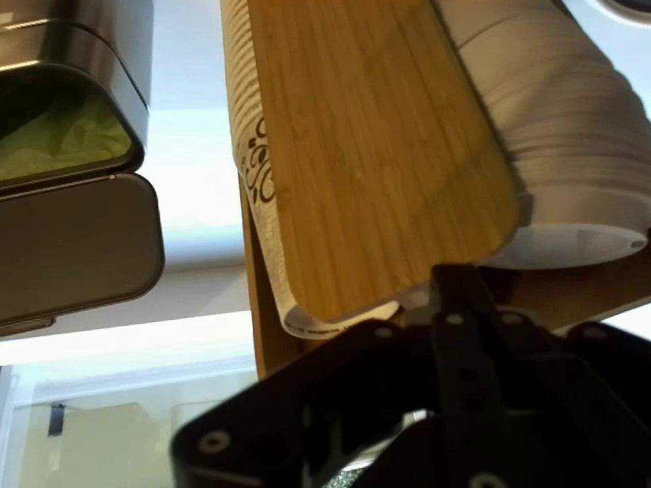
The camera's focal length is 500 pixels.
<question>Tell me the distance from the camera to the point at (208, 63).
(A) 63cm
(B) 112cm
(C) 35cm
(D) 199cm</question>
<answer>A</answer>
<question>How much distance separates the camera from the point at (121, 210)?
(A) 43cm
(B) 66cm
(C) 29cm
(D) 19cm</question>
<answer>A</answer>
<question>The point at (115, 96) is how far from the camera?
(A) 39cm
(B) 99cm
(C) 62cm
(D) 25cm</question>
<answer>A</answer>
<question>What's the 3D distance the point at (74, 364) to the point at (121, 210)?
(A) 13cm
(B) 77cm
(C) 43cm
(D) 24cm</question>
<answer>B</answer>
